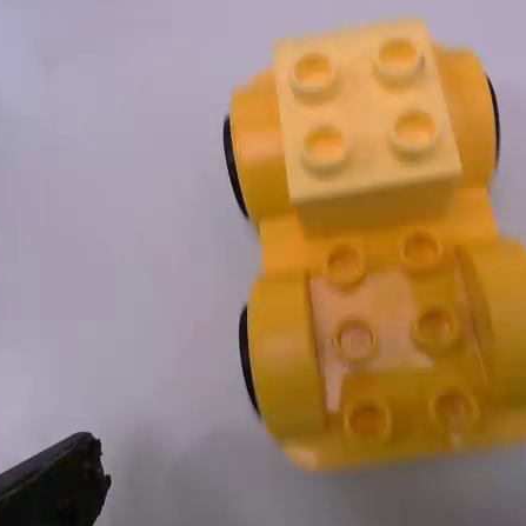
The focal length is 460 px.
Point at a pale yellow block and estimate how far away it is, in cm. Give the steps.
Location: (370, 130)
Opposite edges: (280, 127), (445, 99)
Apparent size = √((445 - 280)² + (127 - 99)²) = 167 px
Real size ≈ 3.2 cm
Depth = focal length × real size / apparent size = 460 × 3.2 / 167 = 8.8 cm
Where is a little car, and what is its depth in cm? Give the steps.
Location: (378, 253)
Opposite edges: (354, 28), (417, 454)
Apparent size = √((417 - 354)² + (454 - 28)²) = 431 px
Real size ≈ 8.5 cm
Depth = focal length × real size / apparent size = 460 × 8.5 / 431 = 9.1 cm
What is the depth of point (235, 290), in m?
0.122
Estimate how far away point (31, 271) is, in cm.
12.9
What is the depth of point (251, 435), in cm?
11.2
